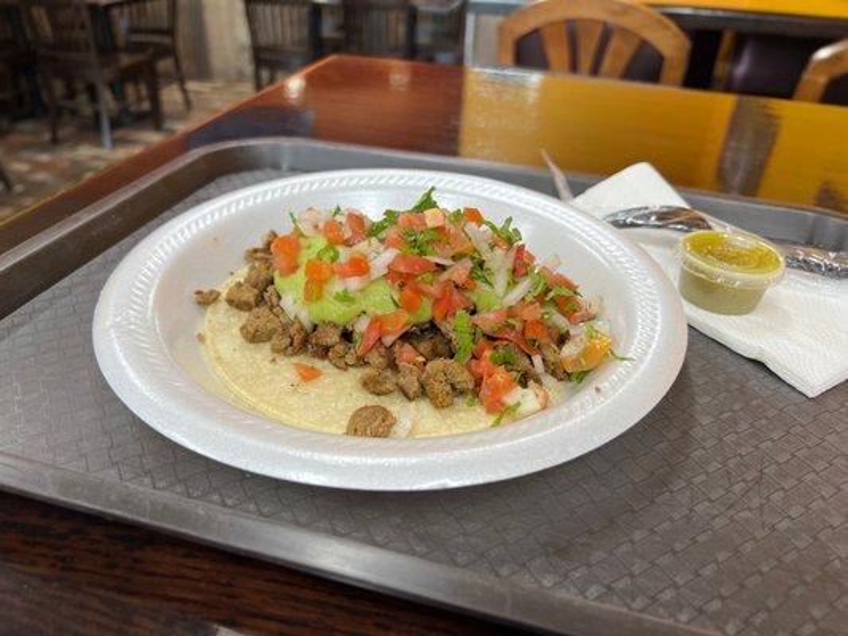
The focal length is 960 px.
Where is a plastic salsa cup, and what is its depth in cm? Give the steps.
Position in the image: (727, 271)
Edges: (680, 271), (781, 272)
Size in pixels = √((781 − 680)² + (272 − 271)²) = 101 px
True size ≈ 4.5 cm
Depth = focal length × true size / size in pixels = 960 × 4.5 / 101 = 42.8 cm
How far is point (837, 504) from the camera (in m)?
0.32
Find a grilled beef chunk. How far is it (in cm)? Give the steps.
Position in the image: (446, 380)
Edges: (424, 388), (470, 372)
Size in pixels = √((470 − 424)² + (388 − 372)²) = 49 px
True size ≈ 1.9 cm
Depth = focal length × true size / size in pixels = 960 × 1.9 / 49 = 37.2 cm
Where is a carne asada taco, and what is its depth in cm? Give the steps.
Position in the image: (400, 323)
Edges: (206, 323), (606, 329)
Size in pixels = √((606 − 206)² + (329 − 323)²) = 400 px
True size ≈ 16.4 cm
Depth = focal length × true size / size in pixels = 960 × 16.4 / 400 = 39.4 cm
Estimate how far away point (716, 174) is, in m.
0.56
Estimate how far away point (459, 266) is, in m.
0.40
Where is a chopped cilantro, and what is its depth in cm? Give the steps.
Position in the image: (463, 336)
Edges: (463, 310), (463, 363)
Size in pixels = 363 − 310 = 53 px
True size ≈ 2.1 cm
Depth = focal length × true size / size in pixels = 960 × 2.1 / 53 = 38.0 cm
